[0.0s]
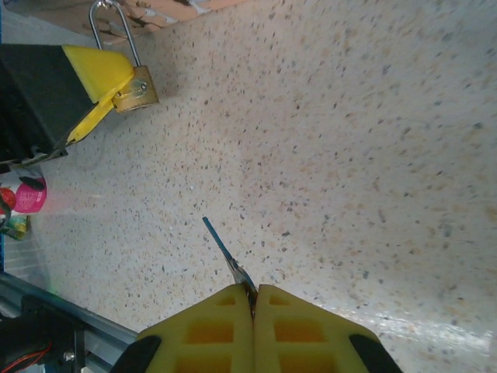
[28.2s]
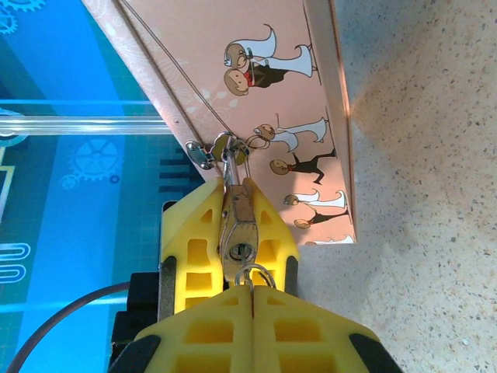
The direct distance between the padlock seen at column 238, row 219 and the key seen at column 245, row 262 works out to 2 cm.
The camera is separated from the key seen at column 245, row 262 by 12 cm.
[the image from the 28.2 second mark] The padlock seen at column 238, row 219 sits 11 cm from the camera.
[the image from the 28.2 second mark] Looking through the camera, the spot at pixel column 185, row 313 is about 7 cm away.
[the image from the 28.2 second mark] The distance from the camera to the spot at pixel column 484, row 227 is 17 cm.
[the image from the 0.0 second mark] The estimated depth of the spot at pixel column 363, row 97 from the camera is 15 cm.
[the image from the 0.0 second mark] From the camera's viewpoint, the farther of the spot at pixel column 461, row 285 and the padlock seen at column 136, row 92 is the padlock seen at column 136, row 92.
